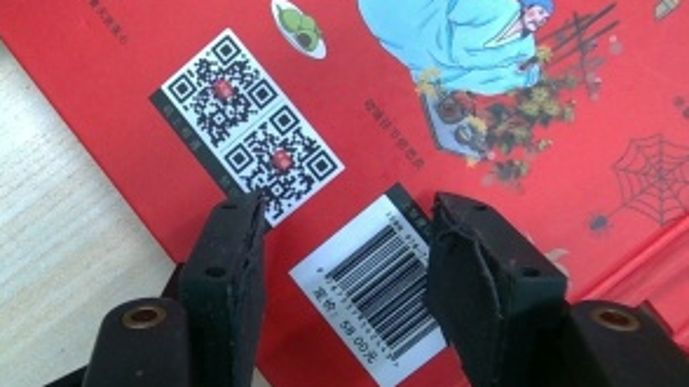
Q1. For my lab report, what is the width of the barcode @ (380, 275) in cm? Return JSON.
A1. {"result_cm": 2}

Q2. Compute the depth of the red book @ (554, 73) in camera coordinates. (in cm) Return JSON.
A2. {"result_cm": 9}

